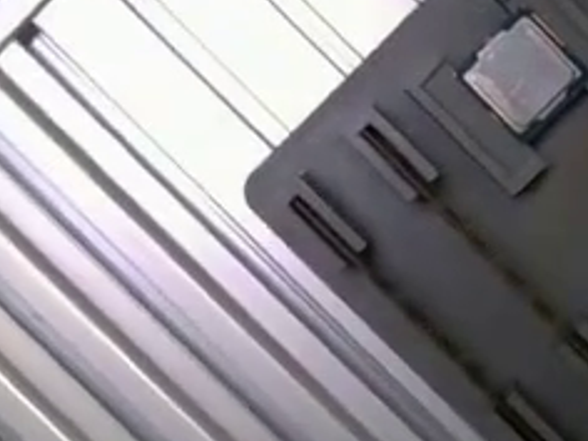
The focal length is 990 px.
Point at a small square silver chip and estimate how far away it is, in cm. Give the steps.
Pixel: (521, 73)
Edges: (489, 41), (556, 108)
Apparent span = sqrt((556 - 489)**2 + (108 - 41)**2) = 95 px
Real span ~ 3.4 cm
Distance from the camera = focal length * real span / apparent span = 990 * 3.4 / 95 = 35.4 cm
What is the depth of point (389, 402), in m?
0.379
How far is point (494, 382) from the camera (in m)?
0.368
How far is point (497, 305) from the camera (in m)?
0.367
